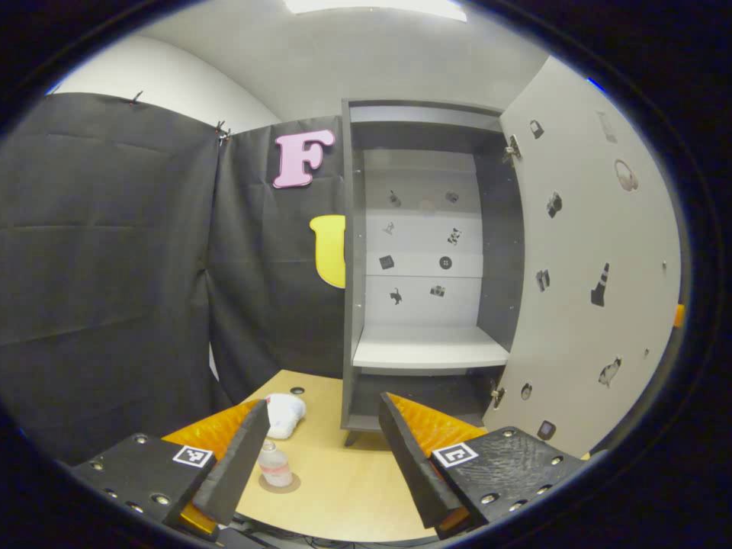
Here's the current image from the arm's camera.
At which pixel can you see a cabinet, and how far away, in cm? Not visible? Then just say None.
424,268, 74.0 cm
